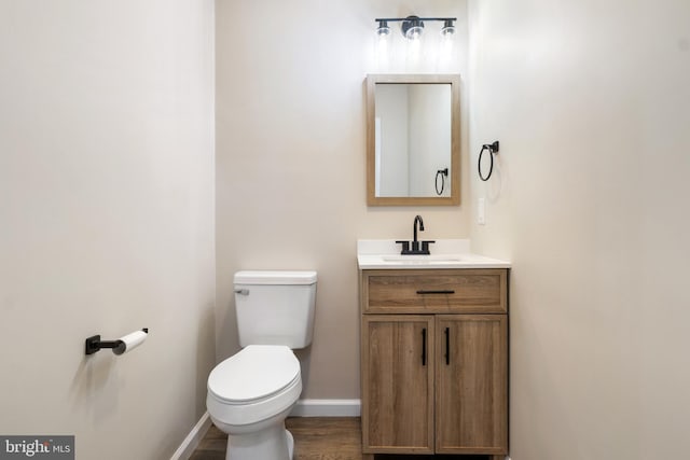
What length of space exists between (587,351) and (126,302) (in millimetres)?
1483

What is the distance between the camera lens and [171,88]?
4.82 feet

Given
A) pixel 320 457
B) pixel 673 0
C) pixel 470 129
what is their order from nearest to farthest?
pixel 673 0 < pixel 320 457 < pixel 470 129

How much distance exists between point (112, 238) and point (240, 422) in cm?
79

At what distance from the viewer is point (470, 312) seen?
4.79 feet

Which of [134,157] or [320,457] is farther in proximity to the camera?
[320,457]

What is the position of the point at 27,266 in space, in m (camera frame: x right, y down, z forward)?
(-0.77, 0.09, 0.79)

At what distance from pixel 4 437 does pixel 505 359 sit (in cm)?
164

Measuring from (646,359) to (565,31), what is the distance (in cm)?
95

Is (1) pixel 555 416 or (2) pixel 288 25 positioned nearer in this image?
(1) pixel 555 416

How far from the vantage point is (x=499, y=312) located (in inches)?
57.3

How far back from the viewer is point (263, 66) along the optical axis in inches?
77.2

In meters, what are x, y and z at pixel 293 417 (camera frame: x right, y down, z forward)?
(-0.31, 1.12, 1.96)

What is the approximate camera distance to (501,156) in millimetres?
1526

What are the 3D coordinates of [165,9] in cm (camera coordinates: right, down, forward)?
(-78, -96, 142)

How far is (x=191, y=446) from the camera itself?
1.62 metres

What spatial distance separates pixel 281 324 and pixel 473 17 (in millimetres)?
2057

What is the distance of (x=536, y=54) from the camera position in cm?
120

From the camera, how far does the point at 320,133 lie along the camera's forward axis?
6.46ft

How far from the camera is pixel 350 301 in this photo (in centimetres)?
198

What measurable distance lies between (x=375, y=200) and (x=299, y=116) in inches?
26.9

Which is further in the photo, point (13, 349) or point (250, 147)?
point (250, 147)

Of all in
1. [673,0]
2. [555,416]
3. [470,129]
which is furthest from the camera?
[470,129]
